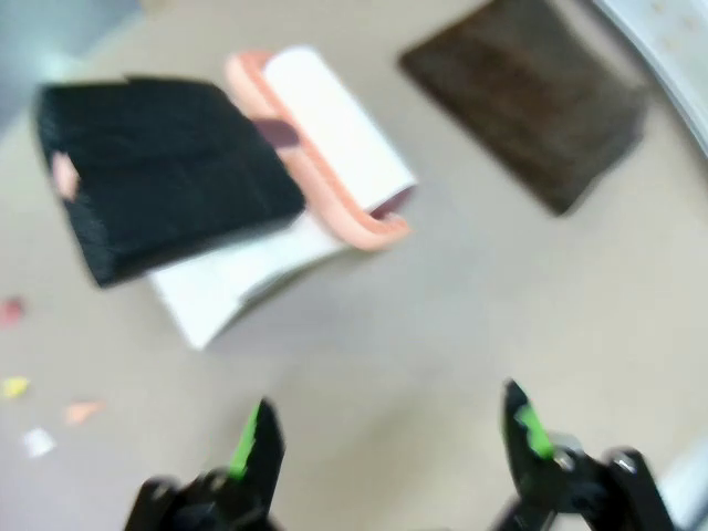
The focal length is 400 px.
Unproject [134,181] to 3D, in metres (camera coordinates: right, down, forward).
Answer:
(-0.066, -0.027, 0.107)

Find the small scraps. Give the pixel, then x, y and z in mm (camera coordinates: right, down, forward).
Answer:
[35,444], at (-242, 131, 216)

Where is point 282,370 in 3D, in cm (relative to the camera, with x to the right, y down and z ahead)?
(-4.3, 6.0, 23.8)

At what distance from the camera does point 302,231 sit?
179 mm

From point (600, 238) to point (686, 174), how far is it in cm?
14.3

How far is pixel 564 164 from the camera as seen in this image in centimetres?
25.0

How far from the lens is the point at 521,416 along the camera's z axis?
10.6 cm

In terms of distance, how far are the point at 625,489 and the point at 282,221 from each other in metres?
0.143

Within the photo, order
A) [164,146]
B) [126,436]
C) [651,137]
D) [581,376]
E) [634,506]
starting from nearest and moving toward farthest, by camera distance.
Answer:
1. [634,506]
2. [164,146]
3. [126,436]
4. [581,376]
5. [651,137]

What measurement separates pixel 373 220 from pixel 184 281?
112 millimetres

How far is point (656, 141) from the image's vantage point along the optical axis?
276mm

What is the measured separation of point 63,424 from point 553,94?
1.442 ft

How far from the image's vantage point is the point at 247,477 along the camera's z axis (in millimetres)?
90

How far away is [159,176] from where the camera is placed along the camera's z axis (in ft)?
0.376

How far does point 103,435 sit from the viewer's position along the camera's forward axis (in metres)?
0.223

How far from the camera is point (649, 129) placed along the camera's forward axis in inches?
10.88

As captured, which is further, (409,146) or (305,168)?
(409,146)

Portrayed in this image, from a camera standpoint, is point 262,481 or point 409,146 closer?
point 262,481
